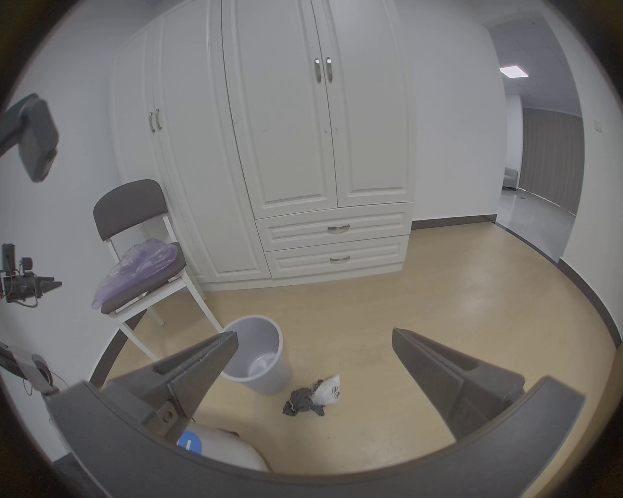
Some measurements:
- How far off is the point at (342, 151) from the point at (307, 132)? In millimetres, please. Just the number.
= 164
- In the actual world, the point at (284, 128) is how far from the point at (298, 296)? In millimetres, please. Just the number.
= 827
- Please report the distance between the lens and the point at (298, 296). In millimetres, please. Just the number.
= 929
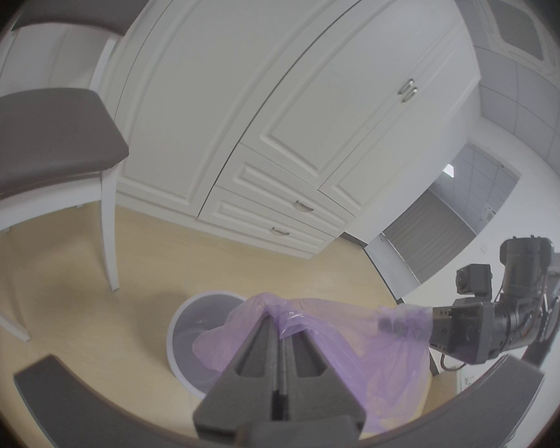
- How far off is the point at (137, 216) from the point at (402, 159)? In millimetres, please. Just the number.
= 1277
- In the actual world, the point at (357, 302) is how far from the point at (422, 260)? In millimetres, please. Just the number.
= 5823
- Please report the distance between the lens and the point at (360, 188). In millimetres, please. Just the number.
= 790
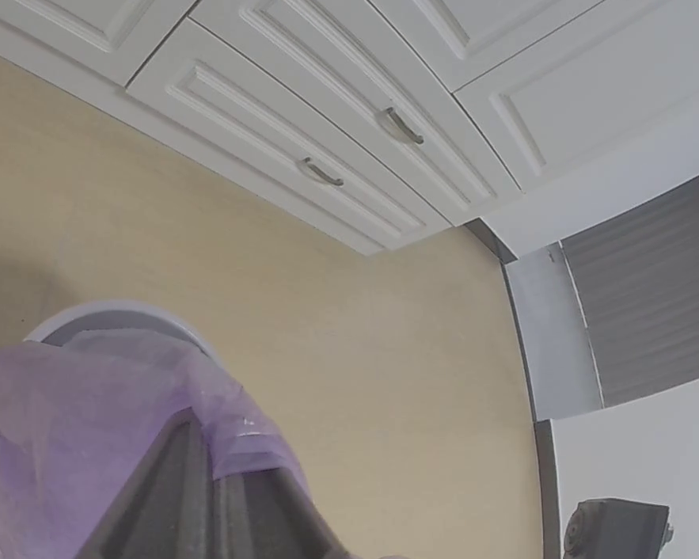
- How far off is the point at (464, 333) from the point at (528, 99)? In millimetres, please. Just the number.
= 1122
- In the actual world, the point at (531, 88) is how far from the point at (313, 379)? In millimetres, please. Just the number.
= 670
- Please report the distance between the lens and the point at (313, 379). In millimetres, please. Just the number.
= 847
